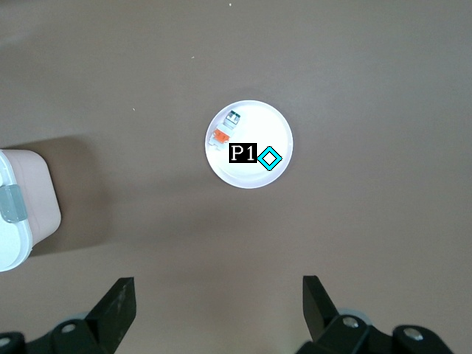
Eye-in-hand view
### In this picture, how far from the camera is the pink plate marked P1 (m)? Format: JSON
{"estimate_m": 0.612}

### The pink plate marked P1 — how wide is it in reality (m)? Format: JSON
{"estimate_m": 0.186}

